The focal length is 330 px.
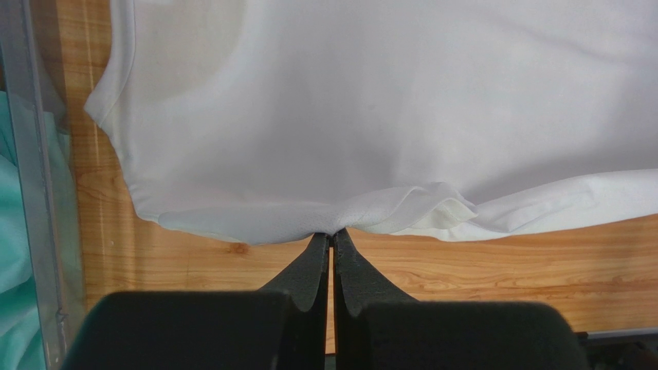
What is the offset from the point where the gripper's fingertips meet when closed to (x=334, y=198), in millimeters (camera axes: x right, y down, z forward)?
(1, -10, 140)

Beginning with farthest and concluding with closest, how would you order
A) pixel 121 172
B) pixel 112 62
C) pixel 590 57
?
pixel 590 57 → pixel 121 172 → pixel 112 62

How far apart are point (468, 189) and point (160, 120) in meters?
0.27

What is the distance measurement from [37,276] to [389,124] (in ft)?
0.82

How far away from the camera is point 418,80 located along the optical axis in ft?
0.92

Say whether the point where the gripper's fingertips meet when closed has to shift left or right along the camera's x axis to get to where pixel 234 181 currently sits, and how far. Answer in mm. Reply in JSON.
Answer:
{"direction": "left", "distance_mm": 78}

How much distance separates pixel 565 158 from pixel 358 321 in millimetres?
385

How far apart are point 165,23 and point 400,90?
181 mm

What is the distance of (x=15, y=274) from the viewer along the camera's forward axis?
0.18 metres

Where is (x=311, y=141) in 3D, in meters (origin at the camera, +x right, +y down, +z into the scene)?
(-0.018, -0.038, 0.272)

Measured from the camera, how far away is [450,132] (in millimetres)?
300

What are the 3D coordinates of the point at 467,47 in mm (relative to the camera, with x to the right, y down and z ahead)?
(113, -120, 282)

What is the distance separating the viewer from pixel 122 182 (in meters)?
0.24

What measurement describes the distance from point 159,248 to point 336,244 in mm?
207

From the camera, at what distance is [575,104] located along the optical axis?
1.067 ft

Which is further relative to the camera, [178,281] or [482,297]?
[482,297]

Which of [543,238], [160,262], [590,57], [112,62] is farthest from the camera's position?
[543,238]

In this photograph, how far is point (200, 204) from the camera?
0.26m

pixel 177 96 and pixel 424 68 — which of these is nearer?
pixel 177 96

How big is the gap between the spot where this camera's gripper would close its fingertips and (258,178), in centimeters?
13.7

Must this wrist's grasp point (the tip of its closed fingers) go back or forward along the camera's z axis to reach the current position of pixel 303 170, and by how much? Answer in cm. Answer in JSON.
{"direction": "forward", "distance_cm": 12.7}

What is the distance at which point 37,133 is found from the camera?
14.9cm

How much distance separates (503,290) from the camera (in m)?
0.37

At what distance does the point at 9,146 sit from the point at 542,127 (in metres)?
0.41

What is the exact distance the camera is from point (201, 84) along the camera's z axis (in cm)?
24.1

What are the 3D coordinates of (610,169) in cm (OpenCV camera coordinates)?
(30.2, -2.1, 36.0)
